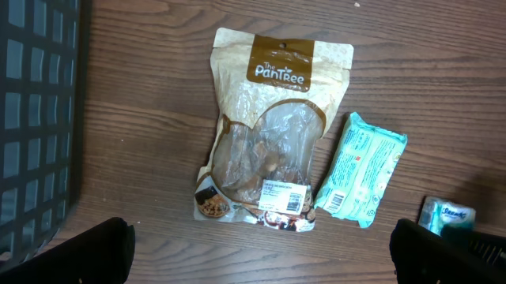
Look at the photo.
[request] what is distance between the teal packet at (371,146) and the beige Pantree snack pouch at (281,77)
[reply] About 12.9 cm apart.
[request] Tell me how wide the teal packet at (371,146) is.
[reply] Just about 7.1 cm.
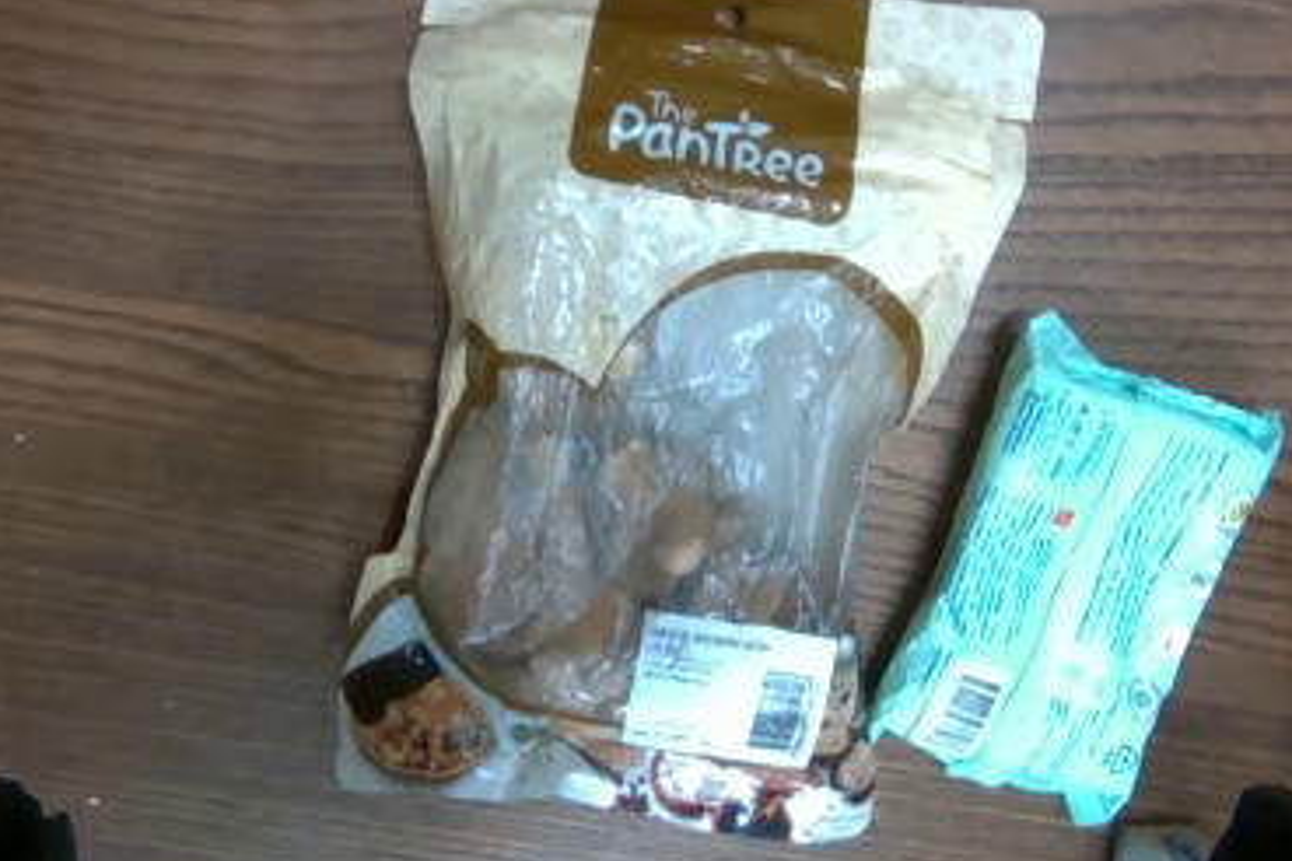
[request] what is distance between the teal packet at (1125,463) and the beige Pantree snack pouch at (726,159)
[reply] About 12.9 cm apart.
